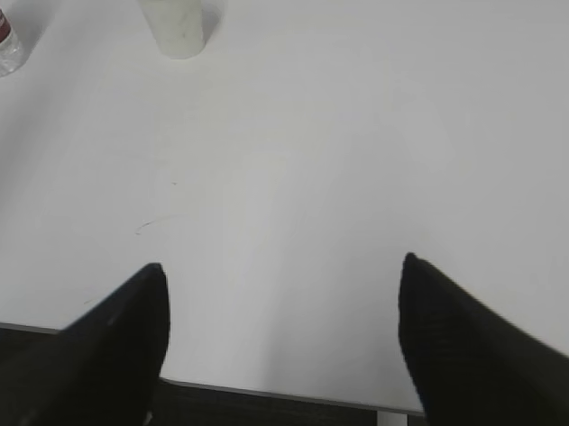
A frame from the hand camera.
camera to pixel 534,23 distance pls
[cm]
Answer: 51.3 centimetres.
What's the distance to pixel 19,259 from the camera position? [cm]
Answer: 36.3 centimetres.
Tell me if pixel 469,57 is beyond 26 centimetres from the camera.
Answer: Yes.
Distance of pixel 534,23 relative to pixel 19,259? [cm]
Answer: 58.9 centimetres.
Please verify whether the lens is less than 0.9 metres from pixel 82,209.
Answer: Yes.
